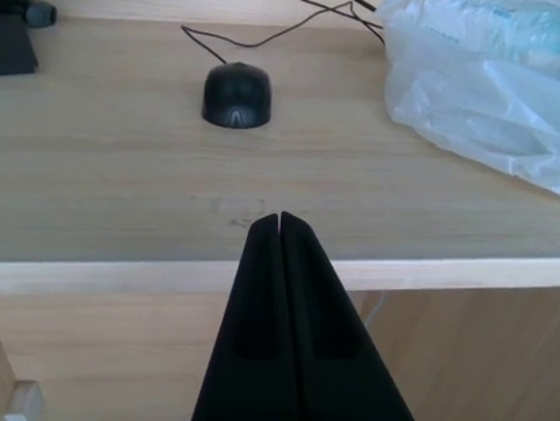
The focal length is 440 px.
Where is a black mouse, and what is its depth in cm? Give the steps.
Location: (237, 95)
Edge pixels: (204, 95), (270, 95)
Apparent size = 270 - 204 = 66 px
Physical size ≈ 5.1 cm
Distance from the camera = focal length * physical size / apparent size = 440 * 5.1 / 66 = 34.0 cm
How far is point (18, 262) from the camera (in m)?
0.213
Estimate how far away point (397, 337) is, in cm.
76.7
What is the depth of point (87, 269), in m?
0.216
